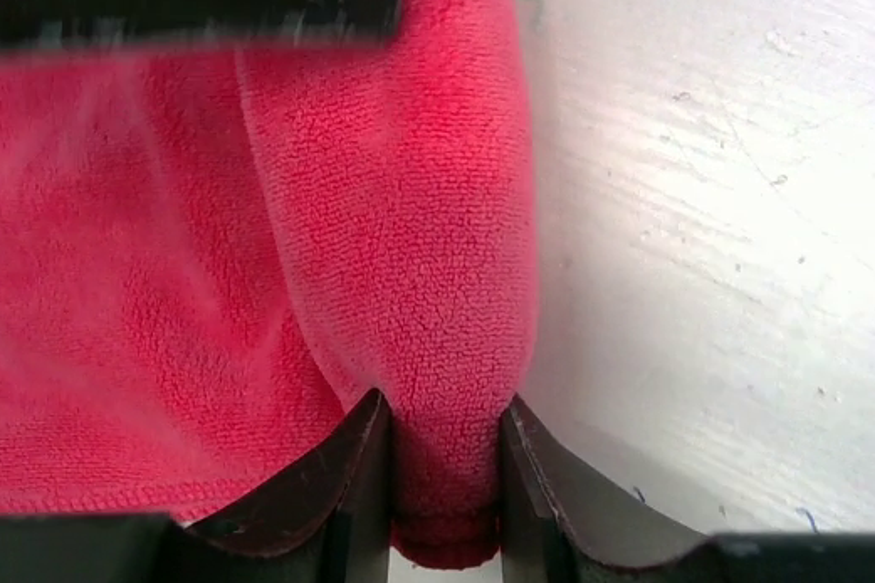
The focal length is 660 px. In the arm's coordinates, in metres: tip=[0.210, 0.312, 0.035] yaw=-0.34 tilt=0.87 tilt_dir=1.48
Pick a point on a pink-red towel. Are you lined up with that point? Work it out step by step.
Pink-red towel: at (405, 251)
Going straight down, the gripper lands at: (445, 407)
Offset right in the picture ≈ -0.001 m
Offset up in the picture ≈ 0.034 m
Picture right, in the arm's axes = (cos(yaw), sin(yaw)) = (cos(-0.34), sin(-0.34)) = (0.943, -0.333)
Picture up, in the arm's axes = (-sin(yaw), cos(yaw)) = (0.333, 0.943)
Move = offset right * picture right + offset up * picture up = -0.001 * (0.943, -0.333) + 0.034 * (0.333, 0.943) = (0.010, 0.032) m
Target = tip + move = (0.210, 0.312) + (0.010, 0.032) = (0.220, 0.344) m
Length of the move = sqrt(0.010^2 + 0.032^2) = 0.034 m
Lined up (within 0.02 m)? 0.034 >= 0.02, so no
